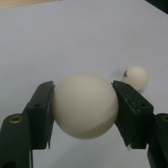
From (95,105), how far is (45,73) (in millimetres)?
186

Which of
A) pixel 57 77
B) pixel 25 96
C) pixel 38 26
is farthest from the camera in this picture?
pixel 38 26

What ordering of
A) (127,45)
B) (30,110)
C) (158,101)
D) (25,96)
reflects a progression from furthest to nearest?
(127,45)
(158,101)
(25,96)
(30,110)

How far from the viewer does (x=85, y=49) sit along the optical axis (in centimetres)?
30.1

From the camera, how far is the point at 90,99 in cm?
6.8

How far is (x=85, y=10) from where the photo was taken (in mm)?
388

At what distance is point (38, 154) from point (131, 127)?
5.36 inches

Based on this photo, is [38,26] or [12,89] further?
[38,26]

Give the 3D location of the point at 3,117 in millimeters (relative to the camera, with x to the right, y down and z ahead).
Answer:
(-102, 43, 182)

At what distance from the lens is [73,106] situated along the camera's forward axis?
72mm

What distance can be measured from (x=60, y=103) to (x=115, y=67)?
0.747 feet

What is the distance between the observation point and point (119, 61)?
305 millimetres

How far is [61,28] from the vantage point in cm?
32.1

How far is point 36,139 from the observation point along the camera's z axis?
72 mm

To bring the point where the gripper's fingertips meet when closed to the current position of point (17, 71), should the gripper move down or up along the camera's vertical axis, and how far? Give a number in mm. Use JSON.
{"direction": "up", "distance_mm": 27}

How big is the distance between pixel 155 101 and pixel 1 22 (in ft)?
1.05

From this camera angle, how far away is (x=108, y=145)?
19.9 centimetres

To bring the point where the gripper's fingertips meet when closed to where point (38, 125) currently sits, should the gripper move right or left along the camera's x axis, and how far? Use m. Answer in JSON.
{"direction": "left", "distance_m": 0.020}

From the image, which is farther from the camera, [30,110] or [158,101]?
[158,101]

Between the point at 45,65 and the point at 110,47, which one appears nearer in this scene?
the point at 45,65

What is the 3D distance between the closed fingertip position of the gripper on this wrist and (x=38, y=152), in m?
0.10

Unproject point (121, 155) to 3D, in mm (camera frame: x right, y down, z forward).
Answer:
(46, 90, 196)

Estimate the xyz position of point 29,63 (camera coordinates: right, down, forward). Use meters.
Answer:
(-0.090, -0.034, 0.244)

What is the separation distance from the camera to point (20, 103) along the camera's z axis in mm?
199

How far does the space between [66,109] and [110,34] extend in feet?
1.02

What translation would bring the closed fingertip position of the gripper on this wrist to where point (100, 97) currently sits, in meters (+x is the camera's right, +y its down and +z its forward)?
(0.009, -0.001, -0.045)

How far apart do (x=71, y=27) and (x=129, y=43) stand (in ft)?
0.44
